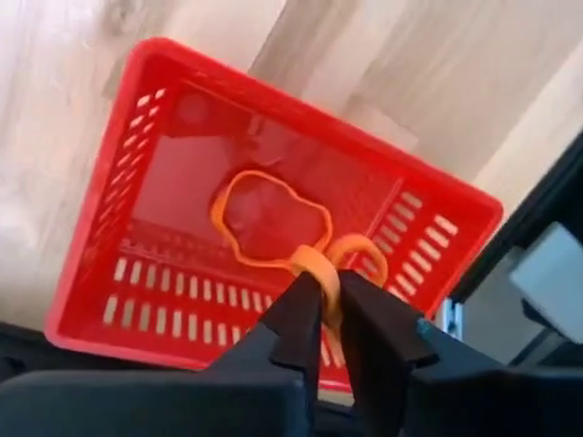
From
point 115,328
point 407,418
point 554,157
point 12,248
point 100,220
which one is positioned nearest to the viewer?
point 407,418

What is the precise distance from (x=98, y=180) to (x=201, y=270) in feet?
0.31

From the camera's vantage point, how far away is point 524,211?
9.67 inches

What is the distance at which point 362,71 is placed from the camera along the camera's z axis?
0.18 meters

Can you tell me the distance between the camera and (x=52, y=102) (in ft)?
0.51

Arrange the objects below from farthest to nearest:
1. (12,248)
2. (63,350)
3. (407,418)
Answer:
(63,350) > (12,248) > (407,418)

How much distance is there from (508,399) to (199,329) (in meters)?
0.16

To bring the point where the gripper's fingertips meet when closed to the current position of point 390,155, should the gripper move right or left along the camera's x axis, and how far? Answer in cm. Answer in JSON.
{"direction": "right", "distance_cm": 2.5}

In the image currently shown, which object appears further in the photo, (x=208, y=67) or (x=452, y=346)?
(x=208, y=67)

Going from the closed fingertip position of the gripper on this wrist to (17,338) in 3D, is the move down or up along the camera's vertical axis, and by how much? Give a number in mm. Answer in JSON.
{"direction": "down", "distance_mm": 39}

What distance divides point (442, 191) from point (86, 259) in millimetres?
141

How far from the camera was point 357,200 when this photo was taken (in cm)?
21.0

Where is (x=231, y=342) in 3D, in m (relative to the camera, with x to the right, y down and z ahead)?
(-0.028, 0.057, 0.179)

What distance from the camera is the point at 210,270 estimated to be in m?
0.21

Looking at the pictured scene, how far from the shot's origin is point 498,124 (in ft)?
0.70

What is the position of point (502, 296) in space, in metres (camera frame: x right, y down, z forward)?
(0.149, 0.055, 0.277)

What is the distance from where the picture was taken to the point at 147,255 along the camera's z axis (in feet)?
0.63

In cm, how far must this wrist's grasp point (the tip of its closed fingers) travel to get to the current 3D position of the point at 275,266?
10.7

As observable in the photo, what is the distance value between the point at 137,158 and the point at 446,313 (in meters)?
0.22

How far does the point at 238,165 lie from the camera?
0.610 ft

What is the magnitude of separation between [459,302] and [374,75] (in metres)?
0.17

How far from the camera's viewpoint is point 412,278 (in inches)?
7.60

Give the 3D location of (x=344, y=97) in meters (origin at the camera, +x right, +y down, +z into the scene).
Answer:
(0.025, -0.057, 0.185)

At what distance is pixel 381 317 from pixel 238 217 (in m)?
0.13

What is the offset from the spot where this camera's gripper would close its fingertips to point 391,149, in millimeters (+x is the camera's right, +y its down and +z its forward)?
(25, -44, 27)

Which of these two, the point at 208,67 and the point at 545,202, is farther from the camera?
the point at 545,202

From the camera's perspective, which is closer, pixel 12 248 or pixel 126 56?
pixel 126 56
